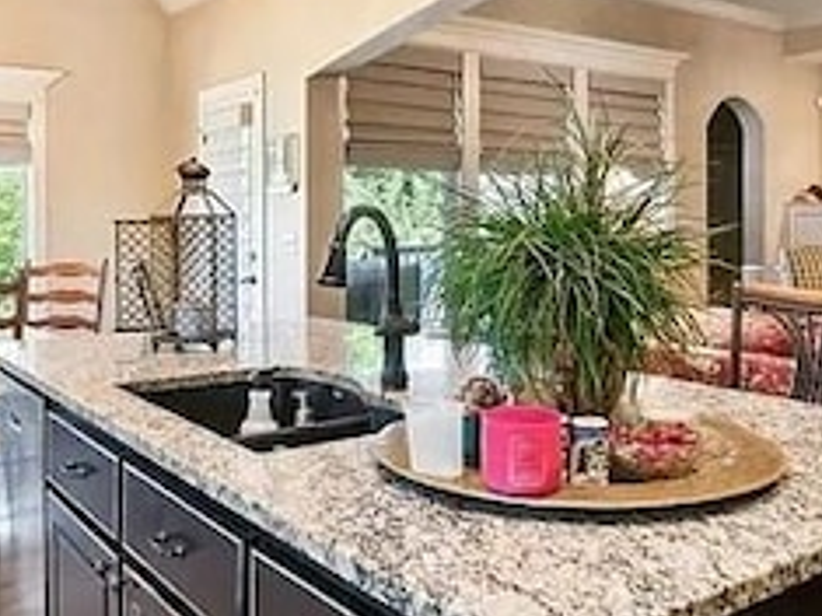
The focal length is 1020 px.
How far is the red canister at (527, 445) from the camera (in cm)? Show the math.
Opposite edges: (521, 404), (521, 498)
Physical size ≈ 12.0 cm
Size in pixels = 498 − 404 = 94 px
Depth = focal length × physical size / size in pixels = 1020 × 12.0 / 94 = 130.2 cm
